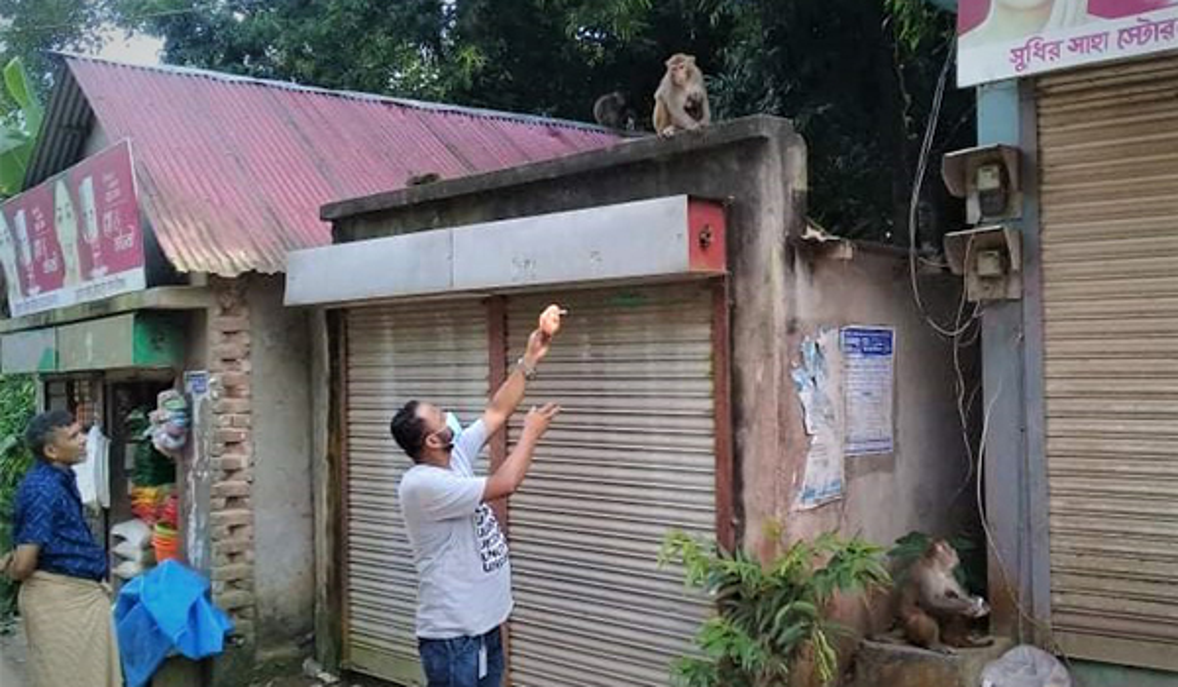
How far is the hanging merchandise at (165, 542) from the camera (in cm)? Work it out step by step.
Endpoints: (159, 522), (159, 562)
Real size ≈ 28.9 cm
Size in the image = 562 - 522 = 40 px
Focal length ≈ 1090 px
Depth = focal length × real size / size in the image = 1090 × 28.9 / 40 = 787.5 cm
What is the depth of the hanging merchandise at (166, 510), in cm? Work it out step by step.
Endpoints: (174, 491), (166, 527)
Real size ≈ 25.7 cm
Size in the image = √((174 - 166)² + (527 - 491)²) = 37 px
Depth = focal length × real size / size in the image = 1090 × 25.7 / 37 = 757.1 cm
